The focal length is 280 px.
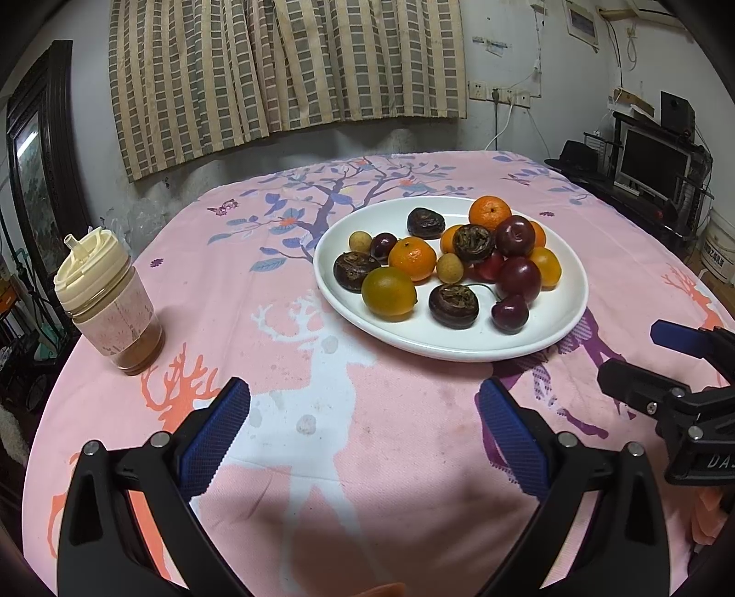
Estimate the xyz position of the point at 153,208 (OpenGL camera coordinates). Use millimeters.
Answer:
(-921, 412, -940)

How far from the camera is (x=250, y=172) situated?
1.02 metres

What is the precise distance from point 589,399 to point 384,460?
150 mm

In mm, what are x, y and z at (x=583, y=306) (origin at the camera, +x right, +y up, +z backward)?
(167, -3, -167)

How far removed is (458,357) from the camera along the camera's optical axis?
0.508ft

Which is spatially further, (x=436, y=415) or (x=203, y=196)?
(x=203, y=196)

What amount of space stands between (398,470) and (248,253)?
11.84 inches

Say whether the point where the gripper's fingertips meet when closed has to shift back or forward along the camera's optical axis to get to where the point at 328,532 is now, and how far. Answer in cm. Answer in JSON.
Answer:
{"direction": "back", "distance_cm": 2.2}

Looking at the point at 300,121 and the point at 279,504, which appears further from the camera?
the point at 300,121

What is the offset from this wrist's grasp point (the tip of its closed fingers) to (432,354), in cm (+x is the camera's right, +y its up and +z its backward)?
(4.0, 0.5, -2.9)

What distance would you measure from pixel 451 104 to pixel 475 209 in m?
0.91

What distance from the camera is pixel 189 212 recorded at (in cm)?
49.1

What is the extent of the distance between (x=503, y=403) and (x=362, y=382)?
0.11 metres

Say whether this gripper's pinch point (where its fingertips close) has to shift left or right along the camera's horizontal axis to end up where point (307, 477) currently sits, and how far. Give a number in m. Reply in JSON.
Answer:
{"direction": "left", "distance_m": 0.031}

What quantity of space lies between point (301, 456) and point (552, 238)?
0.31 metres

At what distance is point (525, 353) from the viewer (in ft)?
0.49

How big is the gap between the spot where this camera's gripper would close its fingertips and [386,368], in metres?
0.06

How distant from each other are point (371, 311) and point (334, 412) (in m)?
0.09

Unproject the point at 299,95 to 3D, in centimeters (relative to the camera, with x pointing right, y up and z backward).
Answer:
(-22.8, 73.7, -79.0)

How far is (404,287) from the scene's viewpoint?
0.20 meters

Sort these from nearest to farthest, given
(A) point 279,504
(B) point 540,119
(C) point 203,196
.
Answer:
(A) point 279,504, (C) point 203,196, (B) point 540,119

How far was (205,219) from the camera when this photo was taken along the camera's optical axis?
0.45 meters

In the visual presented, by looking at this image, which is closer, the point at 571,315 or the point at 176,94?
the point at 571,315

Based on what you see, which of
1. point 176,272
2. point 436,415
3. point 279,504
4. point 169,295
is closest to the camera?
point 279,504

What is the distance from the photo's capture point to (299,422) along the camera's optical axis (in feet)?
0.54

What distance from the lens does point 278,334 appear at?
0.735ft

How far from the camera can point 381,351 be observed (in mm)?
201
